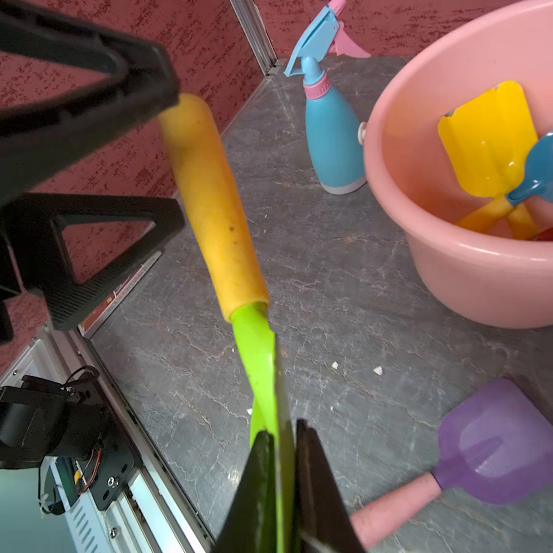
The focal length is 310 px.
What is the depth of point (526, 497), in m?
0.247
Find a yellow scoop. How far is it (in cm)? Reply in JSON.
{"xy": [488, 133], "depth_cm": 28.9}
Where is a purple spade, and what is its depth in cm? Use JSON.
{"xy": [506, 454], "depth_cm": 25.4}
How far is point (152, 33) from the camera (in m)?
0.600
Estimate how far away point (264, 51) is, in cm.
76.1
